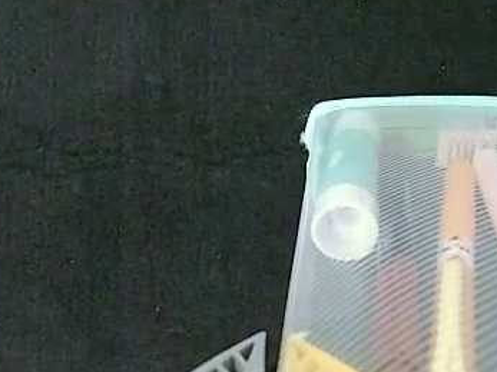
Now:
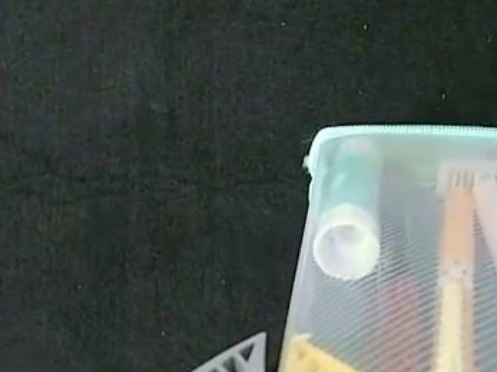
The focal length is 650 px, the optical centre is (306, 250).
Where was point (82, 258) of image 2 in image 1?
[74, 232]
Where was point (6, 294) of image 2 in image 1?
out of view
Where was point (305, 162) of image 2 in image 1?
[302, 138]
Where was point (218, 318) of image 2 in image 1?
[214, 294]
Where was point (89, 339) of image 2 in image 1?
[82, 315]
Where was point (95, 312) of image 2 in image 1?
[87, 288]
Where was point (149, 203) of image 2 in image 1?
[143, 176]
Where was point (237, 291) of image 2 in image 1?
[233, 266]
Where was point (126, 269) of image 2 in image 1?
[120, 244]
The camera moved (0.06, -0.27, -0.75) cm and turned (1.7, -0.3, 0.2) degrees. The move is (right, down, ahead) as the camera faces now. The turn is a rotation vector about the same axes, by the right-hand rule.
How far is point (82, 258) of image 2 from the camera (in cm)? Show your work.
Match in image 1: (74, 232)
Lens distortion: small
Corrected for the turn = (74, 232) rotated by (-1.7, 0.3, -0.2) degrees = (78, 252)
Parallax in y = 252 − 258 = -6 px, too small to triangulate
Depth by eye ≈ 27.6 cm
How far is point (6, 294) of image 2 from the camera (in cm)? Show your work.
Match in image 1: out of view, so can't triangulate
Depth by eye ≈ 27.7 cm
